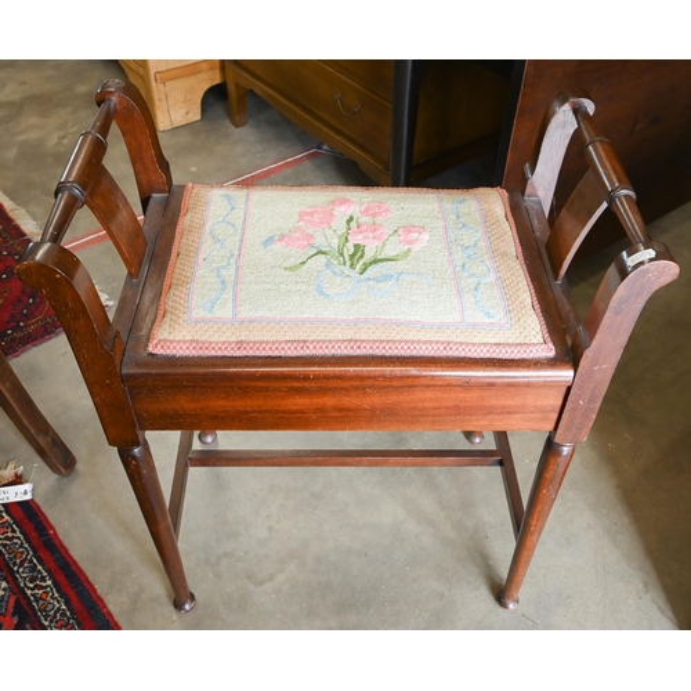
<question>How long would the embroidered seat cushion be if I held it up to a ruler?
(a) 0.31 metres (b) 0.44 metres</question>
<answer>(b)</answer>
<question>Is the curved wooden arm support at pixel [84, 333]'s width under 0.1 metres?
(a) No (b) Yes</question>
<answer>(b)</answer>
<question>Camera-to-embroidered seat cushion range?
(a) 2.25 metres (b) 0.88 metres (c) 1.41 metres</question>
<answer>(c)</answer>
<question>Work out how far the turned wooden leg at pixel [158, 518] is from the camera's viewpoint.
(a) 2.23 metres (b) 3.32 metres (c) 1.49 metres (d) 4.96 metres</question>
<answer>(c)</answer>
